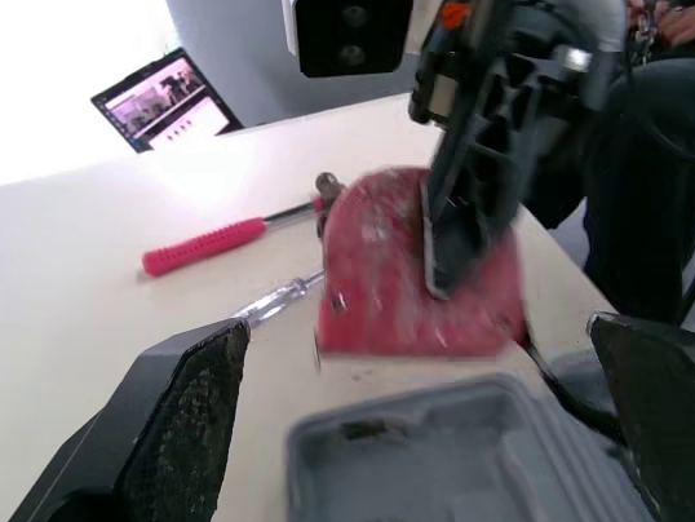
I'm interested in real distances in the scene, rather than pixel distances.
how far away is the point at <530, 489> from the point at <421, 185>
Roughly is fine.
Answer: 13cm
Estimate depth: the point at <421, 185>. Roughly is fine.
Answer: 15cm
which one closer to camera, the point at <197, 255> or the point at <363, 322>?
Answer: The point at <363, 322>
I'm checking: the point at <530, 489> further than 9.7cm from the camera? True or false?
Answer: True
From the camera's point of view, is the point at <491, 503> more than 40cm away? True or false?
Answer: False
